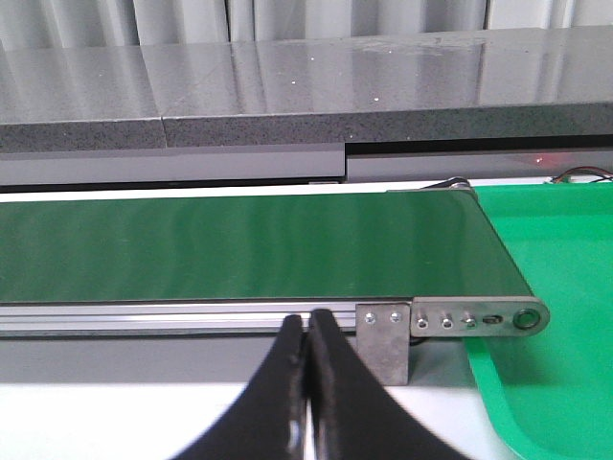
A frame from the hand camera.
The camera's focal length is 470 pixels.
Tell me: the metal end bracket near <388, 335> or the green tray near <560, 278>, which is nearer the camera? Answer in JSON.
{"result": "metal end bracket"}
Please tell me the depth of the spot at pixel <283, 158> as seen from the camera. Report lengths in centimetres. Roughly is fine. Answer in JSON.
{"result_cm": 60}
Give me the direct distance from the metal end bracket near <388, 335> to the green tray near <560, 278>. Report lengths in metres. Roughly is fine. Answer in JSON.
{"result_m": 0.20}
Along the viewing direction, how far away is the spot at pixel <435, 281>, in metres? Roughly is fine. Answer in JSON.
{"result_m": 0.30}
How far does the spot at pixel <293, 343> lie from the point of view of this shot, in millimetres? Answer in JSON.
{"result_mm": 95}
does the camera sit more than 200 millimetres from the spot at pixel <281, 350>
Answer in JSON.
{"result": false}
